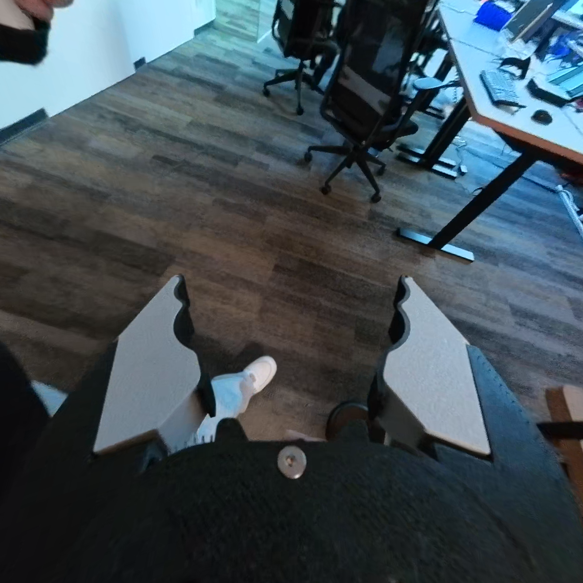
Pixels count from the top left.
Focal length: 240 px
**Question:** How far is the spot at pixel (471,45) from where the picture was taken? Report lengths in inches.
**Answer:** About 66.2 inches.

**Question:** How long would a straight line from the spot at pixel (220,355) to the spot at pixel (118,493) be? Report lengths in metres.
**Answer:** About 1.084 metres.

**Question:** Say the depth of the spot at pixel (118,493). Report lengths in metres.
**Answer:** About 0.048 metres.

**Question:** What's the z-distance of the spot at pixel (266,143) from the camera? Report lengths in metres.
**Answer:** About 1.956 metres.

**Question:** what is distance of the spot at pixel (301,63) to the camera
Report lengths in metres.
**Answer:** About 2.224 metres.

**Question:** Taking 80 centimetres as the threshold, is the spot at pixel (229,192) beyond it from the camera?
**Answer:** Yep.

